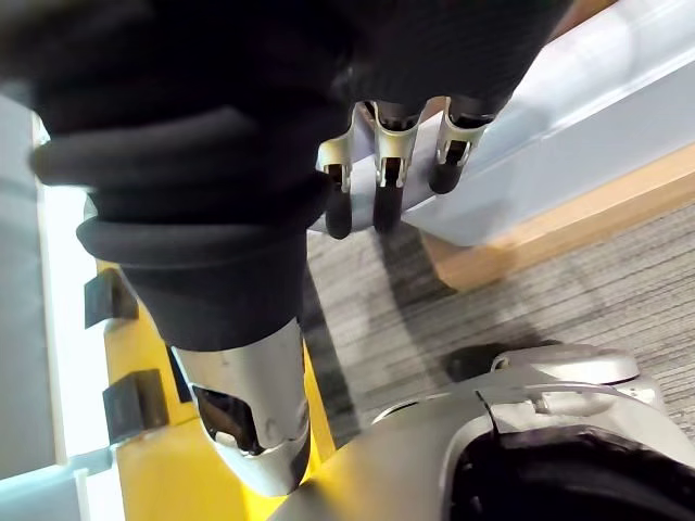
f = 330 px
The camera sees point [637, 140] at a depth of twenty-six centimetres.
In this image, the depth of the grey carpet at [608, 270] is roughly fifty-three centimetres.
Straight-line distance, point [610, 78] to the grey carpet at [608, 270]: forty-nine centimetres.
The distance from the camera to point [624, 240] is fifty-two centimetres.
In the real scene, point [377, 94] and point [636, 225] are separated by sixty-five centimetres, point to point.
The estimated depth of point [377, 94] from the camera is six centimetres.
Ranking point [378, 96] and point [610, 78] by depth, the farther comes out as point [610, 78].
